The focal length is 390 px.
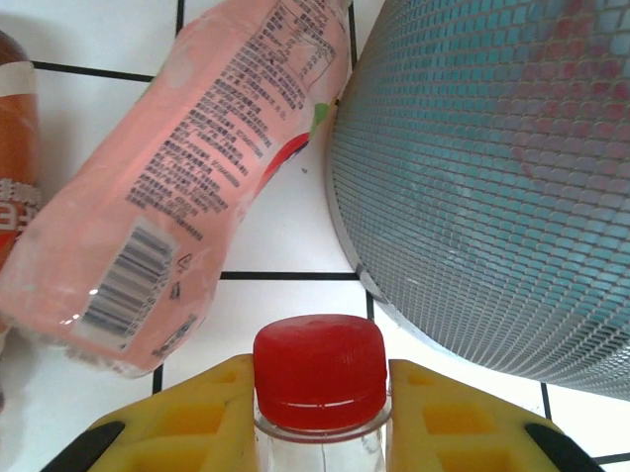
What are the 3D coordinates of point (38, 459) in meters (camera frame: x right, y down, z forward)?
(-0.107, 0.087, 0.149)

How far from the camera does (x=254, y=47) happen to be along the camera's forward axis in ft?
0.48

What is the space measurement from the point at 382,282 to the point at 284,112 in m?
0.09

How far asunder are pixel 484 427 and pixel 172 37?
225 mm

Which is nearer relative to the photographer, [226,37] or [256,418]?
[256,418]

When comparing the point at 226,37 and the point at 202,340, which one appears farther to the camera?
the point at 202,340

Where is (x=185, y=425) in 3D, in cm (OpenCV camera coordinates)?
(-2.3, 3.3, 6.8)

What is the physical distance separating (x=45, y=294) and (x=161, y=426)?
0.236ft

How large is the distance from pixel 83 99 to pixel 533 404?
27.9 centimetres

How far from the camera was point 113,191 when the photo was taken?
120 mm

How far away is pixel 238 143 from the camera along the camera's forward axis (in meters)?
0.14

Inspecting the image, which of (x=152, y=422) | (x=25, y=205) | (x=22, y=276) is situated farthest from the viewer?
(x=25, y=205)

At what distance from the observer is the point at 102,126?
0.613 feet

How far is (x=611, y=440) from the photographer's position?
21.6 centimetres

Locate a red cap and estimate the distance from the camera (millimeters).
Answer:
(320, 360), 73 millimeters

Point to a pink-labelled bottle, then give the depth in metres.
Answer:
(167, 188), 0.125 metres

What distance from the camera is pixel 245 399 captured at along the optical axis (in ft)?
0.23

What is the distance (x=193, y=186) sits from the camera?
0.427 ft

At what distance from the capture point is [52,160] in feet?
0.58
